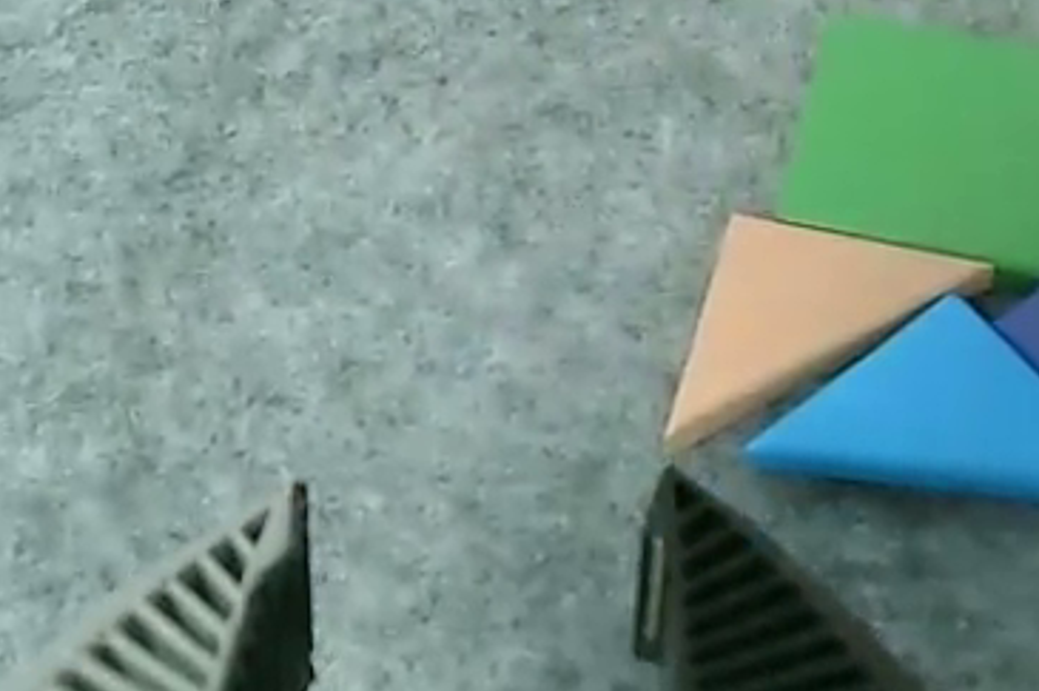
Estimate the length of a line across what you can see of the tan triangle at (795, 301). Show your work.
Actual span ≈ 2.3 cm
Edges: (746, 215), (834, 368)
Span in pixels = sqrt((834 - 746)^2 + (368 - 215)^2) = 177 px
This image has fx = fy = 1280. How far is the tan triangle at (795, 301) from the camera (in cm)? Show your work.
Depth = focal length * actual span / span in pixels = 1280 * 2.3 / 177 = 16.6 cm
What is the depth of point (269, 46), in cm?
20.8
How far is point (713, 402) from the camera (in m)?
0.161
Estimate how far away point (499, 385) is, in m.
0.175
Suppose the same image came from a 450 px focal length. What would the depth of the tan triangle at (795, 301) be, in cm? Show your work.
Depth = focal length * actual span / span in pixels = 450 * 2.3 / 177 = 5.8 cm
